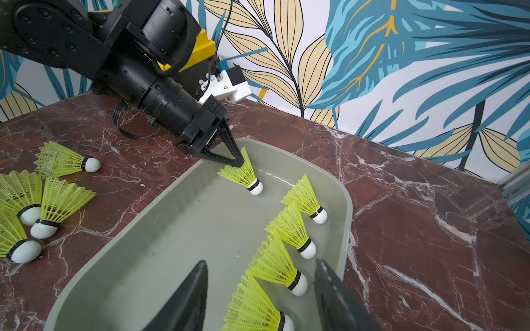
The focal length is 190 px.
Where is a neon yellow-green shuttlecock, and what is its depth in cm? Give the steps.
Location: (301, 194)
Edge pixels: (292, 187), (327, 219)
Apparent span = √((327 - 292)² + (219 - 187)²) = 47 px
True span ≈ 7.7 cm
Distance from the camera = focal length × true span / apparent span = 190 × 7.7 / 47 = 31.1 cm
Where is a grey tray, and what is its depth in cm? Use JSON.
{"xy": [205, 221], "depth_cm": 31.4}
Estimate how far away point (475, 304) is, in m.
0.268
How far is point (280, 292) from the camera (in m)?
0.253
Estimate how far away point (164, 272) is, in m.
0.260
